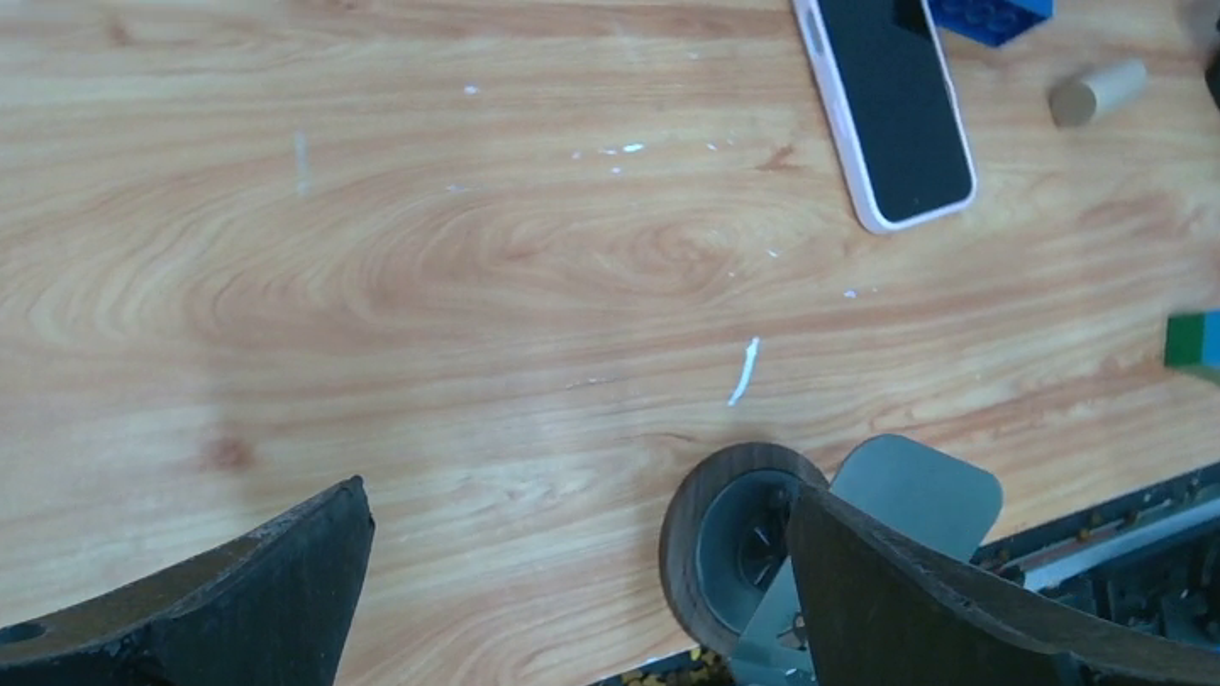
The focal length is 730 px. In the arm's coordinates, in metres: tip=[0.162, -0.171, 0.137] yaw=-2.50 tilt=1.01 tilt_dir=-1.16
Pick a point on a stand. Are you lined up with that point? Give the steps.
Stand: at (753, 542)
Going straight down, the gripper lands at: (453, 485)
Error right in the image ~ 0.123 m
Error up in the image ~ -0.022 m
Image right, in the arm's axes = (cos(yaw), sin(yaw)) = (cos(-2.50), sin(-2.50)) = (-0.801, -0.598)
Image up, in the arm's axes = (-sin(yaw), cos(yaw)) = (0.598, -0.801)
Move = error right * image right + error up * image up = 0.123 * (-0.801, -0.598) + (-0.022) * (0.598, -0.801) = (-0.112, -0.056) m
Goal = tip + move = (0.162, -0.171) + (-0.112, -0.056) = (0.050, -0.227) m
Distance to move = sqrt((-0.112)**2 + (-0.056)**2) = 0.125 m
Lined up (within 0.02 m)? 0.125 >= 0.02, so no
